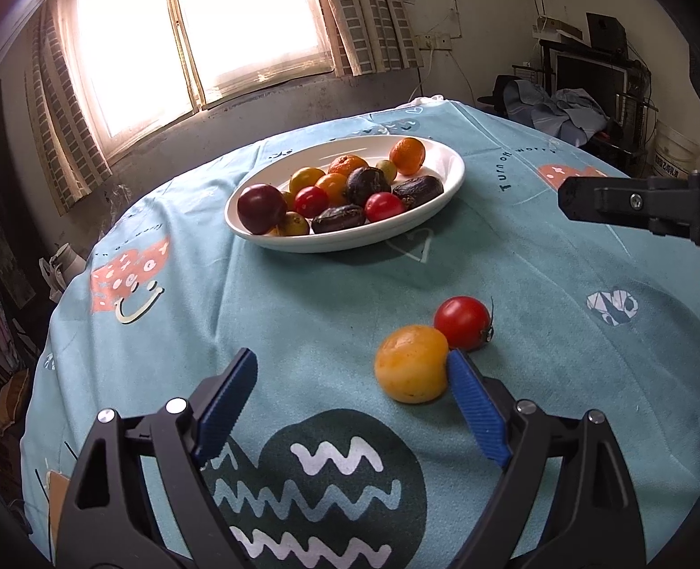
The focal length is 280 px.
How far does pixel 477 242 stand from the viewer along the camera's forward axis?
0.655 feet

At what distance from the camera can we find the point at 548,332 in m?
0.132

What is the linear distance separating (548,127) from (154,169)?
1530 mm

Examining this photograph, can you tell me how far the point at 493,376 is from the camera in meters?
0.125

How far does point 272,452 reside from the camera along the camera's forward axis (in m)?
0.118

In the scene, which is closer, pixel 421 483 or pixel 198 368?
pixel 421 483

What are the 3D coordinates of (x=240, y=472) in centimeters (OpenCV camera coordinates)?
(-5.7, 9.9, 11.0)

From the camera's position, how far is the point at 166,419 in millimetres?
59

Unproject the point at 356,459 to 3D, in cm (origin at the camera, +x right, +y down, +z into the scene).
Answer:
(0.3, 8.3, 11.1)

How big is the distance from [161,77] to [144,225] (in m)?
0.831

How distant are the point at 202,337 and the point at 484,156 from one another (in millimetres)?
368

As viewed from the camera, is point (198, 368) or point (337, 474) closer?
point (337, 474)

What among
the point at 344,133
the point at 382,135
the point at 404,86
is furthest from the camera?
the point at 404,86

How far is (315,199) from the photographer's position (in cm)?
21.4

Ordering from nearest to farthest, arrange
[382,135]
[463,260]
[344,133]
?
[463,260], [382,135], [344,133]

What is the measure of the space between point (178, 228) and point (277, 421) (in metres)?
0.273

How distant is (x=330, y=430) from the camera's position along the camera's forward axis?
0.124 meters

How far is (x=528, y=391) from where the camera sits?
4.43 inches

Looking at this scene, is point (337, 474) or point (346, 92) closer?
point (337, 474)

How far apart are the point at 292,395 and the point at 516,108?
1.201m

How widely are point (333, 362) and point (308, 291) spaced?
0.063m

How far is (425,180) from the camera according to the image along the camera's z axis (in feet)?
0.704

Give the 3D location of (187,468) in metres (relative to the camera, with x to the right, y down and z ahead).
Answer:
(-0.038, 0.043, 0.045)
